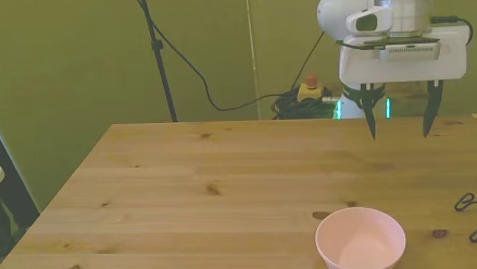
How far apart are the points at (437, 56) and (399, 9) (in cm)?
10.0
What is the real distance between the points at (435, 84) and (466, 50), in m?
0.07
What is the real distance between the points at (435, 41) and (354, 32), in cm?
12.5
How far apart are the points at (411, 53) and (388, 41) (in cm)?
4.1
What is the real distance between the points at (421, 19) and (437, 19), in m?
0.05
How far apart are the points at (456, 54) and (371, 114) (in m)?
0.16
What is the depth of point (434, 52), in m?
0.66
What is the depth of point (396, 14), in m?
0.62
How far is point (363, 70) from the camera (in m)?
0.68
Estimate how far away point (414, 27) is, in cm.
62.4
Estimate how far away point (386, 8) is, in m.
0.63
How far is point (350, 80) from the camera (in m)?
0.68
